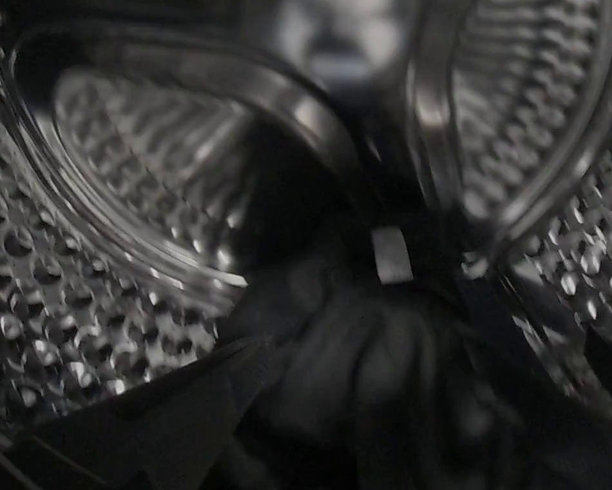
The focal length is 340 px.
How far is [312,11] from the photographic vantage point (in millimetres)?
157

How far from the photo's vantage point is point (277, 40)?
0.17 meters

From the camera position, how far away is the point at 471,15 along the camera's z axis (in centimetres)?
15.7

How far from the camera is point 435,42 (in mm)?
163

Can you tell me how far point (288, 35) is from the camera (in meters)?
0.17

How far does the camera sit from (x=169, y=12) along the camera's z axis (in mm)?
173

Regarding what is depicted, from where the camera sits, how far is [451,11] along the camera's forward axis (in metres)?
0.15

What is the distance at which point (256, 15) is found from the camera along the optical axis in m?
0.17

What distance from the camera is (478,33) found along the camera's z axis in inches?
6.56
